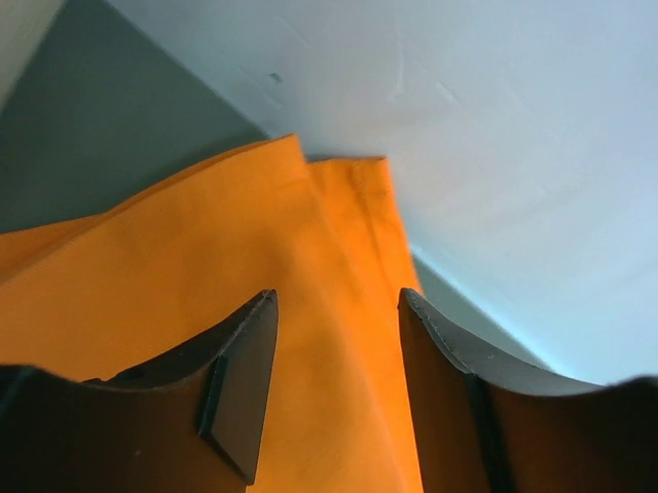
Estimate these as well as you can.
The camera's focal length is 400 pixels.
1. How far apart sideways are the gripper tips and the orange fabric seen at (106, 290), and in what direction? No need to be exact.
0.09 metres to the left.
